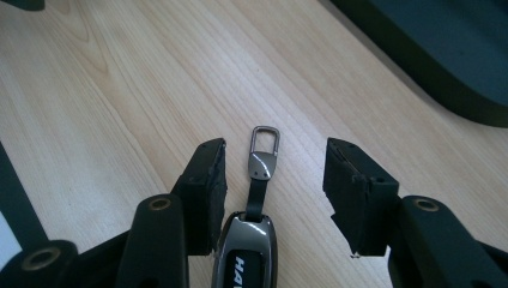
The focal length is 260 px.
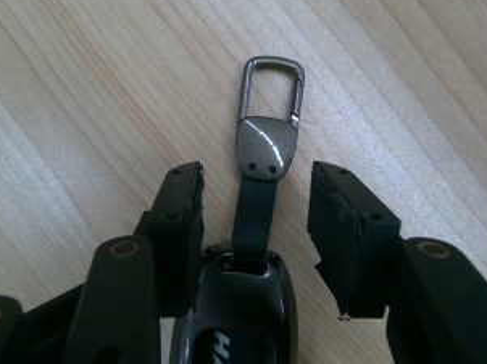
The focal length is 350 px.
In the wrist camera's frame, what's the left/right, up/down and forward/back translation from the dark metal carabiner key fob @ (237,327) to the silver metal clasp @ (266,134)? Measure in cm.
1.0 to the right; 6.1 up; 0.8 forward
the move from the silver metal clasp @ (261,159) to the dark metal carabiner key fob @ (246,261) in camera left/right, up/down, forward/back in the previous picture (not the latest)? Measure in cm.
1.1 to the left; 6.3 down; 2.7 back
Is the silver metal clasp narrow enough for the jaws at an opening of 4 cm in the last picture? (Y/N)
Y
